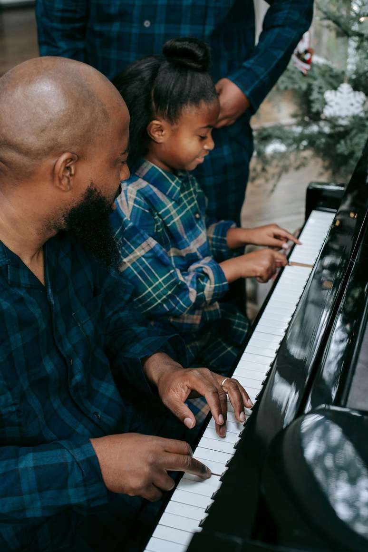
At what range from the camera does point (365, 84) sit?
2.90 m

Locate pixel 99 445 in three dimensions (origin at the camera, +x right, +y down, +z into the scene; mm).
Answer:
(-150, 302, 1114)

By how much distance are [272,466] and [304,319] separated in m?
0.46

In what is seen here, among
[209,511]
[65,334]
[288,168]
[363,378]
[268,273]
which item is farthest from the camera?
[288,168]

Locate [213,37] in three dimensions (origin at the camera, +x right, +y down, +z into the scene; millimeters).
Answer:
(96, -775, 2029)

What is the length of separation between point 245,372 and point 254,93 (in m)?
1.09

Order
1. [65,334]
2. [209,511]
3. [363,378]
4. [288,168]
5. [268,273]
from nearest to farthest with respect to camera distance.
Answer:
1. [209,511]
2. [363,378]
3. [65,334]
4. [268,273]
5. [288,168]

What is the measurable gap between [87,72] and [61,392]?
604mm

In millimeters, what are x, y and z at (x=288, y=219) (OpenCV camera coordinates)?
(596, -322, 3557)

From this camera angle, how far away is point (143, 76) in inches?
66.3

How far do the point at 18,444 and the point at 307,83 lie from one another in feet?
7.98

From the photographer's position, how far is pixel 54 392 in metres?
1.21

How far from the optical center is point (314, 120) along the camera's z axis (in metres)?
3.14

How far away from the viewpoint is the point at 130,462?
108cm

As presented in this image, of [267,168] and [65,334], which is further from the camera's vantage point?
[267,168]

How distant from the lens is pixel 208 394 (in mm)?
1185

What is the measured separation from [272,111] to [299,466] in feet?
8.96

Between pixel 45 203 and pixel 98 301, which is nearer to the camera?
pixel 45 203

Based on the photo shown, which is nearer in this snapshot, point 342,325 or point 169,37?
point 342,325

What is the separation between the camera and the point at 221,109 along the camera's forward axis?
204 cm

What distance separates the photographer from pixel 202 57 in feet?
5.53

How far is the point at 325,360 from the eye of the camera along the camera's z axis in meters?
1.05

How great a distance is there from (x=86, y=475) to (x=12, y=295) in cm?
34
